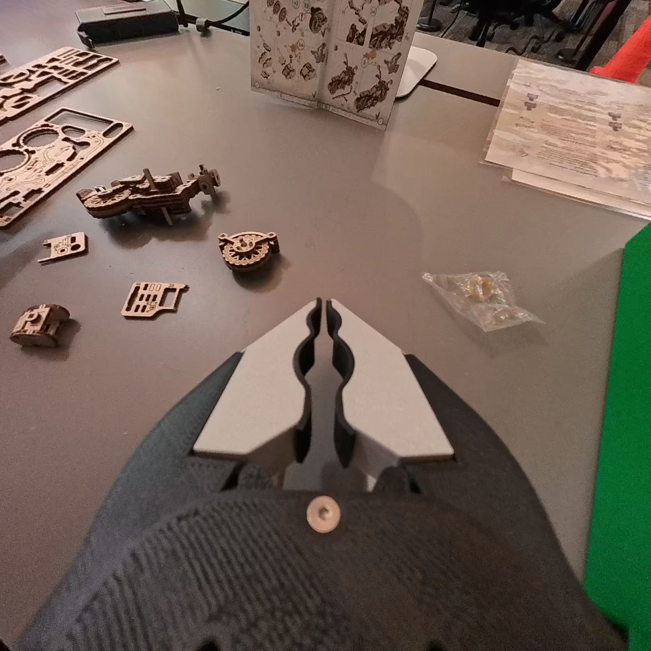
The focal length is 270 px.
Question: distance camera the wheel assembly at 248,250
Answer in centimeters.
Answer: 19.4 cm

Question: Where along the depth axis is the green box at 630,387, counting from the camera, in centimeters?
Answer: 15.5 cm

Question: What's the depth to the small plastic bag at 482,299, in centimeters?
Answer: 19.9 cm

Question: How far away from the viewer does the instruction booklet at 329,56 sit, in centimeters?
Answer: 29.3 cm

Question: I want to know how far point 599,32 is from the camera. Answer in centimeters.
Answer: 117.2 cm

